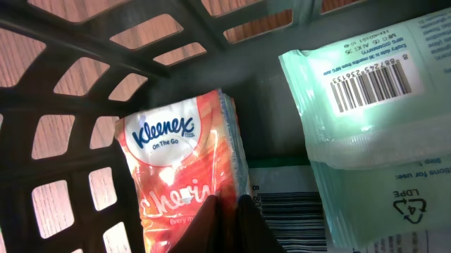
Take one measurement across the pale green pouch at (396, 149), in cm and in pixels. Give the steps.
True span ≈ 7.3 cm
Opposite edges: (365, 34), (419, 230)
Apparent span = √((419 − 365)² + (230 − 34)²) = 203 px
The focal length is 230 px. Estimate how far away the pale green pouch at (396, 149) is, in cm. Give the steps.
Distance from the camera = focal length × true span / apparent span = 230 × 7.3 / 203 = 8.3 cm
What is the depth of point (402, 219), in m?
0.080
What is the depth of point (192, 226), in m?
0.067
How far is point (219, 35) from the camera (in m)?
0.086
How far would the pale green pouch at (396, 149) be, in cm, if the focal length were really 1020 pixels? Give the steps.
Distance from the camera = focal length × true span / apparent span = 1020 × 7.3 / 203 = 36.7 cm
